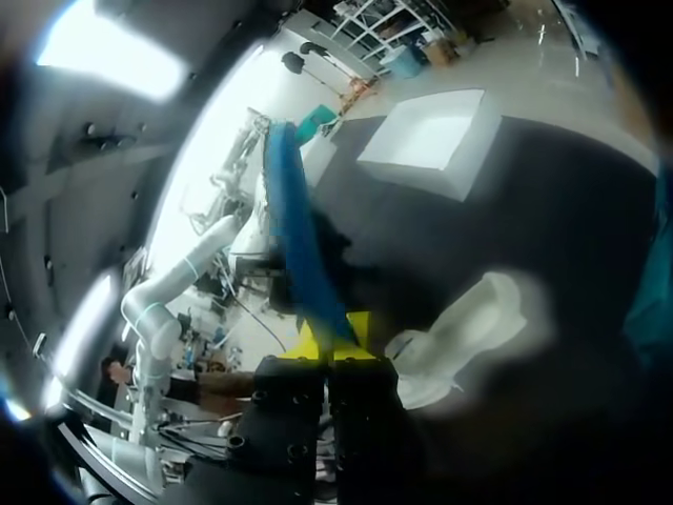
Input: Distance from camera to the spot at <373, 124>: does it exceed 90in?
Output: No.
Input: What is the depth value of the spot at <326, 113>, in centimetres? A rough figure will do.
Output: 156
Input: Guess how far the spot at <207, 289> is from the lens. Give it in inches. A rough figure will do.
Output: 188
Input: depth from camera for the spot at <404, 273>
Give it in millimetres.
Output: 472
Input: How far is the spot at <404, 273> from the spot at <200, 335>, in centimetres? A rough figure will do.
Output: 478
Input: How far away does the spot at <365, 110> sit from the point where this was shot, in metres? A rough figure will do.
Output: 3.34
